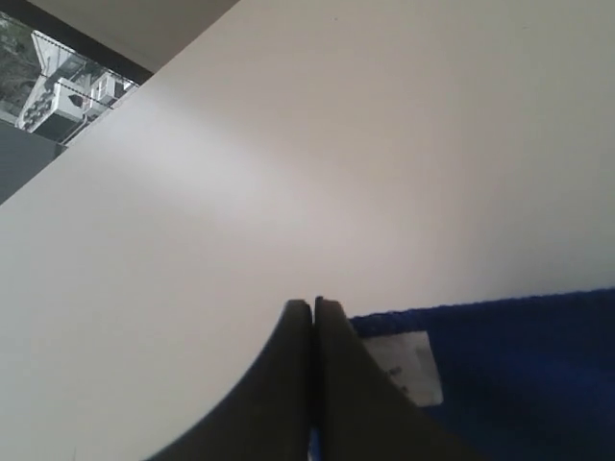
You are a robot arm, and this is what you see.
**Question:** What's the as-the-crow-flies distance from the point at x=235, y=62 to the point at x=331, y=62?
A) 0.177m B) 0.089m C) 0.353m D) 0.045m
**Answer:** B) 0.089m

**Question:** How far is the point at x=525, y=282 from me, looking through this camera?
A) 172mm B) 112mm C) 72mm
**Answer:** A) 172mm

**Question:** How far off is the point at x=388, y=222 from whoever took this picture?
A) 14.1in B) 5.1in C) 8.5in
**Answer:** C) 8.5in

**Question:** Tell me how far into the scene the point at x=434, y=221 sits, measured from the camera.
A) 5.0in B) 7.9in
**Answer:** B) 7.9in

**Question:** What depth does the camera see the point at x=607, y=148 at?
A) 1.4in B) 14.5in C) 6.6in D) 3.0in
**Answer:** C) 6.6in

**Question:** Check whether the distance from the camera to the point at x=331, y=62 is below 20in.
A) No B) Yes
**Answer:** B) Yes

